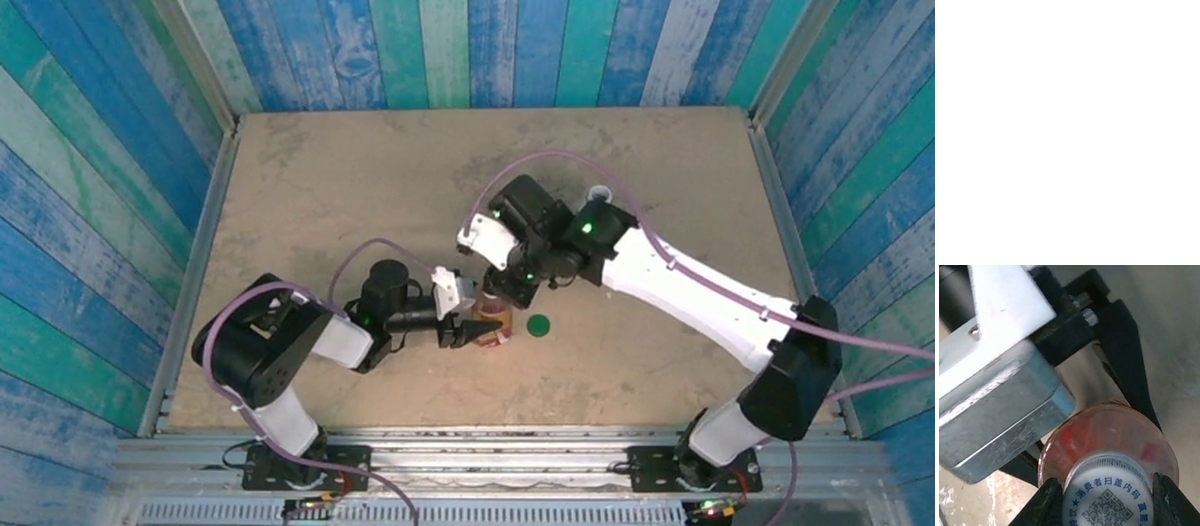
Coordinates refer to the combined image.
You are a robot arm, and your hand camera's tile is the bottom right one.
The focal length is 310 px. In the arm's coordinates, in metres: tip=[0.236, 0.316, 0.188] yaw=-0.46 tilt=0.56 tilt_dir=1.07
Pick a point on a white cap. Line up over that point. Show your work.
White cap: pixel (1108, 516)
Spot straight below the gripper: (1108, 492)
Gap right in the picture: about 0.000 m
Gap up in the picture: about -0.005 m
Picture right, in the arm's axes = (cos(yaw), sin(yaw)) = (cos(-0.46), sin(-0.46)) = (0.896, -0.444)
Picture up, in the arm's axes = (-sin(yaw), cos(yaw)) = (0.444, 0.896)
Move = gap right * picture right + gap up * picture up = 0.000 * (0.896, -0.444) + (-0.005) * (0.444, 0.896) = (-0.002, -0.004) m
Target = tip + move = (0.236, 0.316) + (-0.002, -0.004) = (0.234, 0.312) m
Distance to move = sqrt((-0.002)^2 + (-0.004)^2) = 0.004 m
Lined up to begin with (within 0.02 m)? 0.004 < 0.02, so yes
